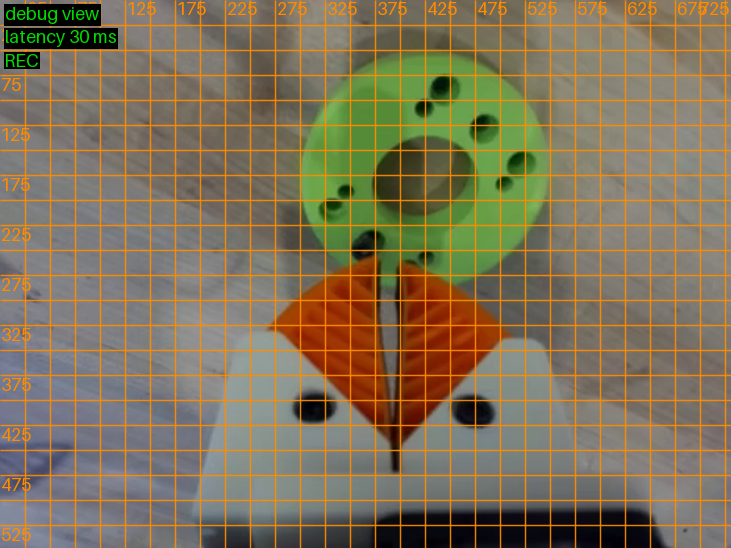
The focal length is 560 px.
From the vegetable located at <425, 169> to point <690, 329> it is 15.5 cm.
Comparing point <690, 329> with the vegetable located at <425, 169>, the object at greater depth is point <690, 329>.
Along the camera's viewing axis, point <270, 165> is 21.6 cm out.
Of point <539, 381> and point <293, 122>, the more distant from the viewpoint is point <293, 122>.
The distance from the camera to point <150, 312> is 24.8 cm.
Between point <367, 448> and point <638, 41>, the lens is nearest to point <367, 448>.
